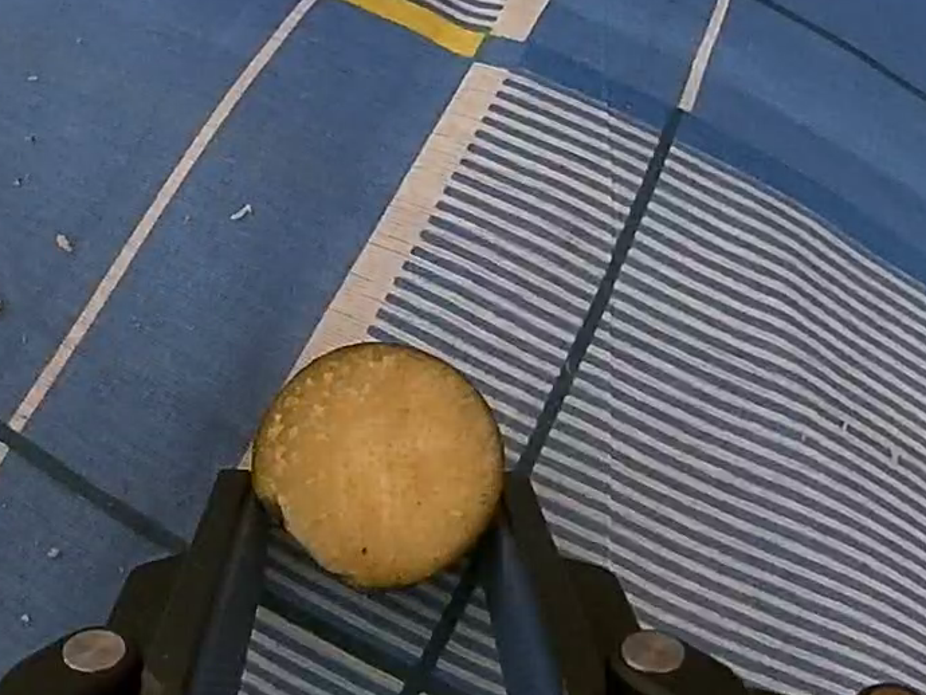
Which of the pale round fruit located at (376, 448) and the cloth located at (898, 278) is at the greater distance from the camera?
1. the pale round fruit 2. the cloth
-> 2
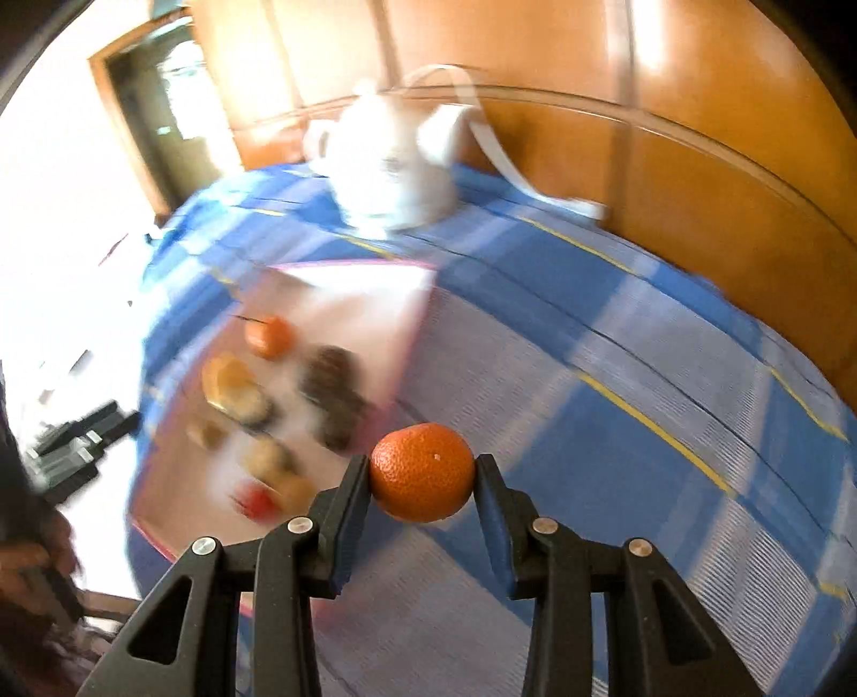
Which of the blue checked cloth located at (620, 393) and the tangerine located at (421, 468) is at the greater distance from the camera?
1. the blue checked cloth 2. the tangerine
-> 1
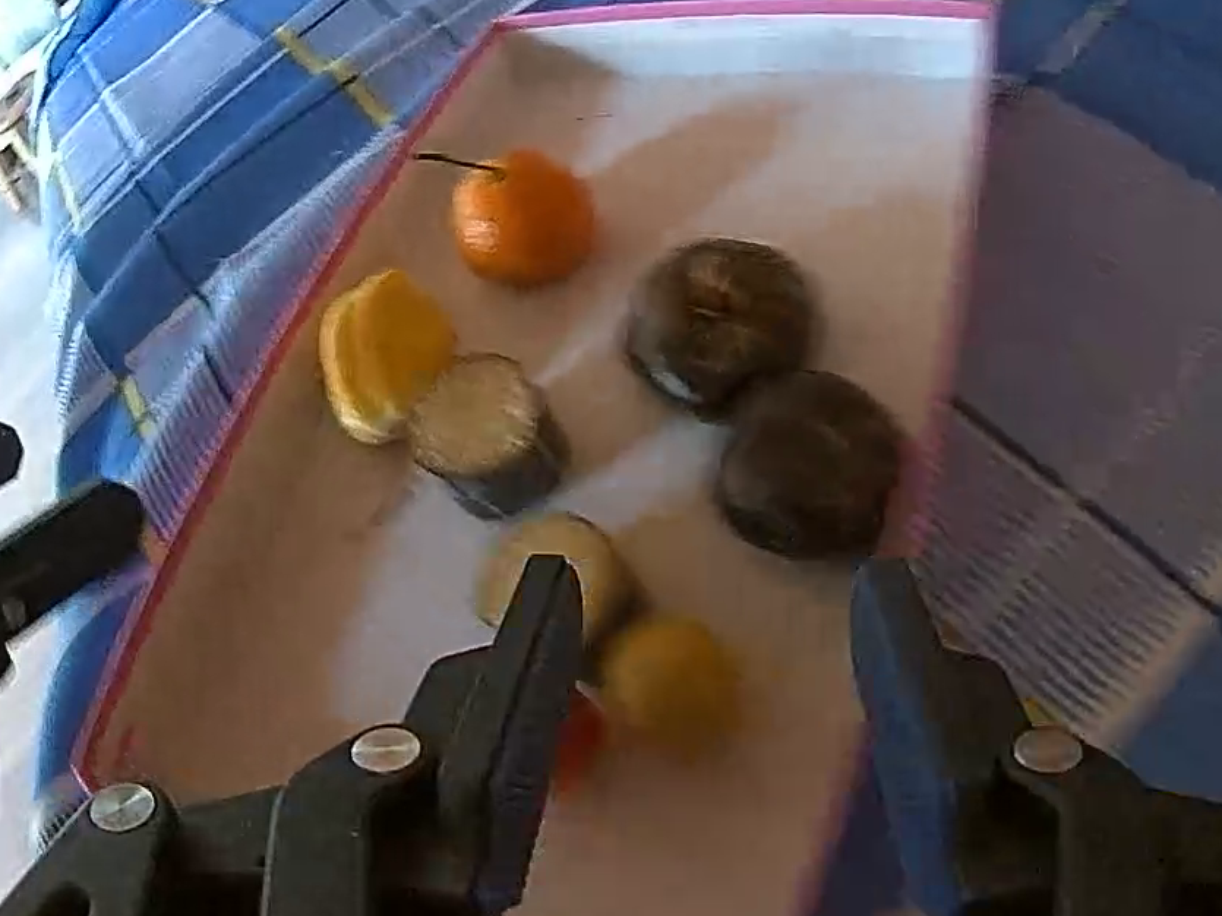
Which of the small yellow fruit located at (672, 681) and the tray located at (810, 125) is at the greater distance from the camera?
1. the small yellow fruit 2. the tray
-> 2
